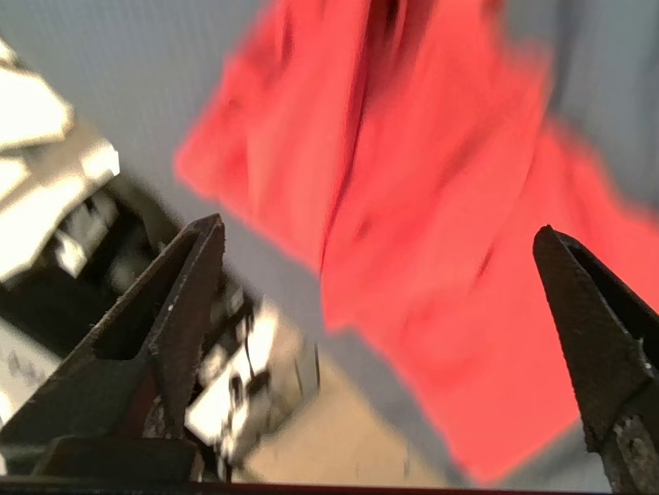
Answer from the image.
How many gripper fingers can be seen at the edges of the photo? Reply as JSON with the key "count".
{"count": 2}
quick check: point (386, 243) or point (320, 51) closer to cam?
Point (320, 51).
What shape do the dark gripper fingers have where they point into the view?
They taper towards blunt, angled tips.
If I'm looking through this camera, how far away is the red fabric at (423, 206)?
0.231 m.
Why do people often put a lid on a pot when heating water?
A lid keeps the heat in, so the water boils sooner.
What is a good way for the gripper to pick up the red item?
Pinch a raised fold and lift gently.
